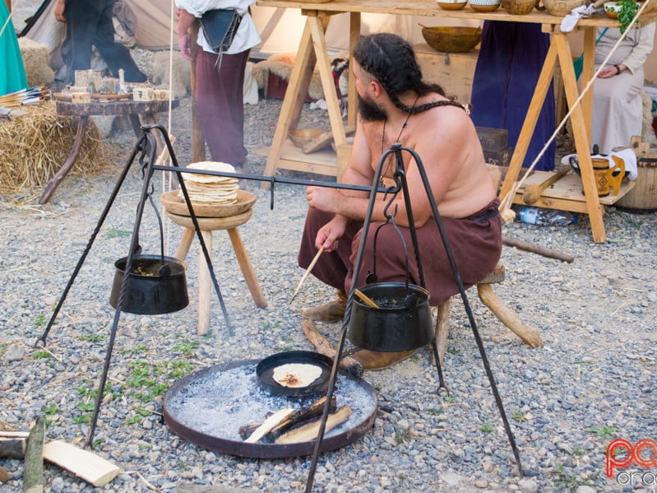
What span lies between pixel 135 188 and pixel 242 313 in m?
2.74

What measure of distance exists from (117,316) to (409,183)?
1.31 m

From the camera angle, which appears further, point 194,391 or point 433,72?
point 433,72

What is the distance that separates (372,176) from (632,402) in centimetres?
157

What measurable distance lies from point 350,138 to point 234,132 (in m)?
0.99

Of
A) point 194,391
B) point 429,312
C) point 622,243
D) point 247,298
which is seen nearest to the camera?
point 429,312

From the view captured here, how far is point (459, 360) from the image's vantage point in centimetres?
376

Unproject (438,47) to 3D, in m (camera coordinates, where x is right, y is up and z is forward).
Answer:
(1.09, 1.96, 7.67)

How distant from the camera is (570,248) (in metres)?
5.32

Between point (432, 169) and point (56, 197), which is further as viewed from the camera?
point (56, 197)

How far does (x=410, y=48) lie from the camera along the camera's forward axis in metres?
3.41

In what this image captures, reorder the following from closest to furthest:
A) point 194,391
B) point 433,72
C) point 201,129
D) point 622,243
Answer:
point 194,391 < point 622,243 < point 201,129 < point 433,72

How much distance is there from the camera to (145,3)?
10.2 m

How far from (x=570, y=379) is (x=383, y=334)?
4.35 feet

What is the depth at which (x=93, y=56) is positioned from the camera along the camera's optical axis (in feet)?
29.5

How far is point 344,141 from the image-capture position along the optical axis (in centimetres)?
608

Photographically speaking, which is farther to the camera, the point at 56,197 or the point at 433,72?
the point at 433,72

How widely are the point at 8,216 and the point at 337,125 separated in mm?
2538

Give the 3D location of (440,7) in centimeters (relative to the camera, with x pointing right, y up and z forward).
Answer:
(77, 164, 534)

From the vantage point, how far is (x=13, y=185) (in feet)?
20.6

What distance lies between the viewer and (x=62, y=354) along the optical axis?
370 cm

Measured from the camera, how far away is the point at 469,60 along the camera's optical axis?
7604 millimetres

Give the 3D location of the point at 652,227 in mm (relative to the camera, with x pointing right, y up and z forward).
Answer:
(2405, 140, 5746)
